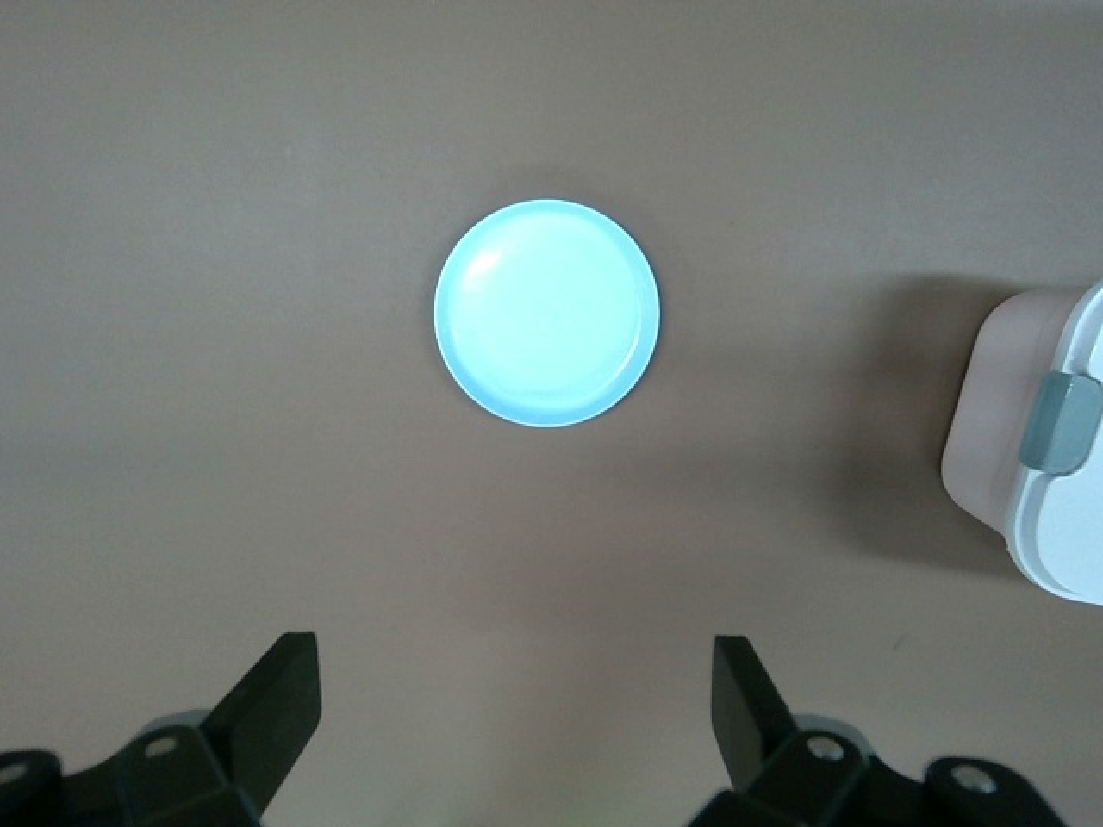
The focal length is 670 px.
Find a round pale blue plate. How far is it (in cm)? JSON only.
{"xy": [545, 310], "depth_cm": 56.4}
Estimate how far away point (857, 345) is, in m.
0.574
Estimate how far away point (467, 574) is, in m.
0.613
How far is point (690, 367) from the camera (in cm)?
57.7
